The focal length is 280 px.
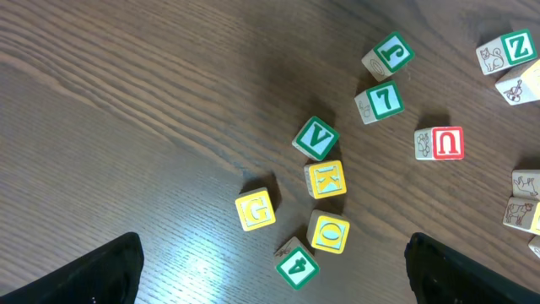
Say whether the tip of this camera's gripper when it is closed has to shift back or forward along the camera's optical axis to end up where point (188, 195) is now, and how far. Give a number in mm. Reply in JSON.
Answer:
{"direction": "forward", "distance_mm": 175}

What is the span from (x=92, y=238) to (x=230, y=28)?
249mm

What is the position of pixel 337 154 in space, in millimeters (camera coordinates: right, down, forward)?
(67, 3, 277)

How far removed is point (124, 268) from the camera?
0.084 meters

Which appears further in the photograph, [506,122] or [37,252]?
[506,122]

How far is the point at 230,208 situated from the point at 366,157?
0.146 meters

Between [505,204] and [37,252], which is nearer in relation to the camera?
[37,252]

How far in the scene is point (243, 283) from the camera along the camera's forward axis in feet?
0.886

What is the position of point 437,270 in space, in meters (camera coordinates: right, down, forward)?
(0.048, 0.034, 0.078)

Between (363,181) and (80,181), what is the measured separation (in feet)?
0.919

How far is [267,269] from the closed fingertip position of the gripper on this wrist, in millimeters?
195

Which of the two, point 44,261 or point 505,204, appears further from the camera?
point 505,204

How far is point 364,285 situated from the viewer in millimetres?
275

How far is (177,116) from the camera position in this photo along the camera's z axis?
27.1 centimetres

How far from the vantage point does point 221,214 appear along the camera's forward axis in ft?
0.889

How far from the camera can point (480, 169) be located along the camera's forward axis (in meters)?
0.283

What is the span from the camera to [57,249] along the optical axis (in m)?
0.263

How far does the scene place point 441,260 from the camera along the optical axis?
76 mm

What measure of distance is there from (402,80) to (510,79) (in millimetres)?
103

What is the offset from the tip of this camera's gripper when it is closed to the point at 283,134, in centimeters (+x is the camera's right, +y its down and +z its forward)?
(1.2, -5.1, 18.0)

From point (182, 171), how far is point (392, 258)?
0.753 feet

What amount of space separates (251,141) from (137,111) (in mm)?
117

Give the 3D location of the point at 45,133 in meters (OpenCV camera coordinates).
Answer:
(-0.222, -0.019, 0.265)

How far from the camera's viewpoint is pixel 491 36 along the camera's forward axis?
0.288 meters

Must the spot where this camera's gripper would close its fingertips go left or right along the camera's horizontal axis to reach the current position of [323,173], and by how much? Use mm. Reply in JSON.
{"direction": "right", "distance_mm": 47}
